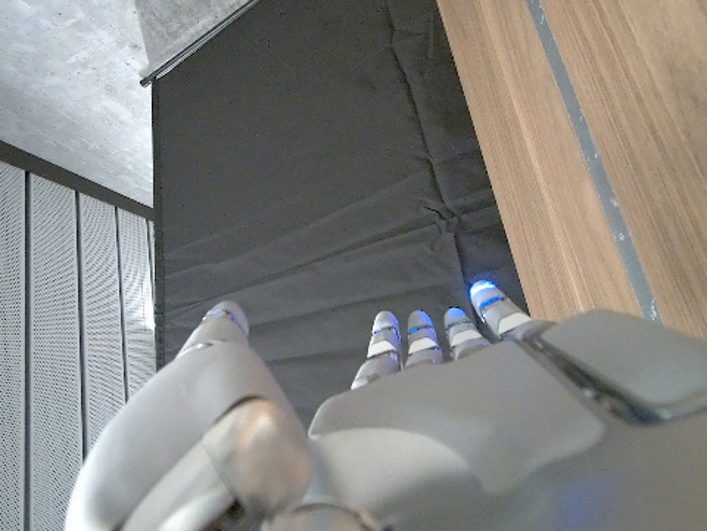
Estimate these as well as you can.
Which is nearer in depth, the spot at pixel (688, 25) or the spot at pixel (130, 326)?
1) the spot at pixel (688, 25)
2) the spot at pixel (130, 326)
1)
How much distance separates the camera from the spot at pixel (305, 98)?
1) 114.2cm
2) 80.8cm
2)
Work out how far the spot at pixel (133, 365) is from the camera's viewpoint.
1) 71.4cm
2) 104.0cm
3) 151.3cm
4) 220.2cm
3)
